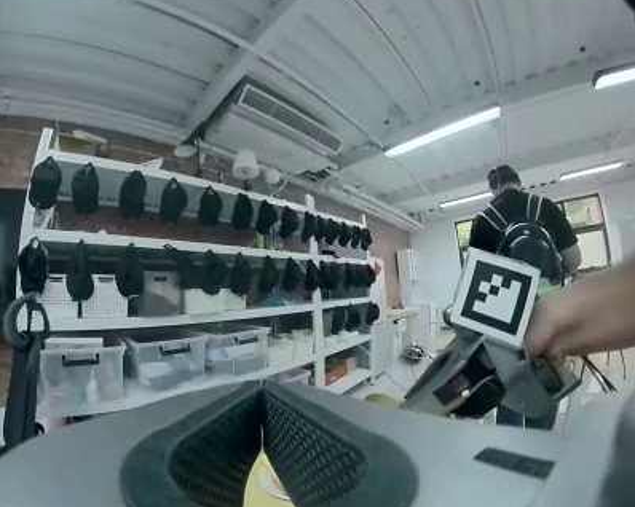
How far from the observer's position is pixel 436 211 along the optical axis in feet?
17.711

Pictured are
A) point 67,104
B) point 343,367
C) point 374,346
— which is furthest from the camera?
point 374,346

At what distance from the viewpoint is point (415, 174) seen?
3.787 metres

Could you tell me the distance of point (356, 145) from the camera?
2.893 m

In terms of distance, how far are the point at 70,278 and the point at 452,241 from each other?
6.168 m

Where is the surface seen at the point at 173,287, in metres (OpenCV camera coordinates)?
(-0.758, 0.185, 1.117)

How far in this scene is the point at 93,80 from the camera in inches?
45.48

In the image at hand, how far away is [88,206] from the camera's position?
81.8 centimetres

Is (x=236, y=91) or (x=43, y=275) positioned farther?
(x=236, y=91)

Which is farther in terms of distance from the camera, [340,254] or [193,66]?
[340,254]

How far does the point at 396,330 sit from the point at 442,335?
2.131 m

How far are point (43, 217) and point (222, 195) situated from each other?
1190 mm

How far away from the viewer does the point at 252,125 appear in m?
1.862

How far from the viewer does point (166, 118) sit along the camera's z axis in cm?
186.4

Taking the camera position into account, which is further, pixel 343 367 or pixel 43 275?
pixel 343 367

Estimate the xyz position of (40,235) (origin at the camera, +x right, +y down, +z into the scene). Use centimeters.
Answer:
(-121.1, -9.6, 63.4)

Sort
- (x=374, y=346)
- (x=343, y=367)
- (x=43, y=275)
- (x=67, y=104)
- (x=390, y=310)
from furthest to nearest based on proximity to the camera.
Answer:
1. (x=390, y=310)
2. (x=374, y=346)
3. (x=343, y=367)
4. (x=67, y=104)
5. (x=43, y=275)

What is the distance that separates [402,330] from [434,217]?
10.216 feet

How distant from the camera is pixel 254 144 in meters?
2.132

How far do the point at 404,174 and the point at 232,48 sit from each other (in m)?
3.078

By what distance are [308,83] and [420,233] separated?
481.1cm

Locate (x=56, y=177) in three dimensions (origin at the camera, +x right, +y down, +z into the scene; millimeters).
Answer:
(-1162, -374, 675)

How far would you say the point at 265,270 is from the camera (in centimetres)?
162.5
